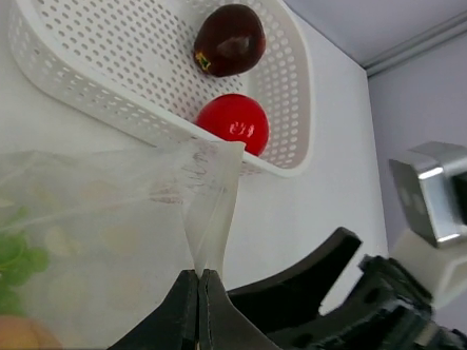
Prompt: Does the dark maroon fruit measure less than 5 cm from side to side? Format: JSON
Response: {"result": false}

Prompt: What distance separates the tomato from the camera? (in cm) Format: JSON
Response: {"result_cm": 42.4}

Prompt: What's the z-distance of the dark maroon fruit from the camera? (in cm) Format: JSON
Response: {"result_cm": 45.5}

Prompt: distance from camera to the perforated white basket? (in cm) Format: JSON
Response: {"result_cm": 41.1}

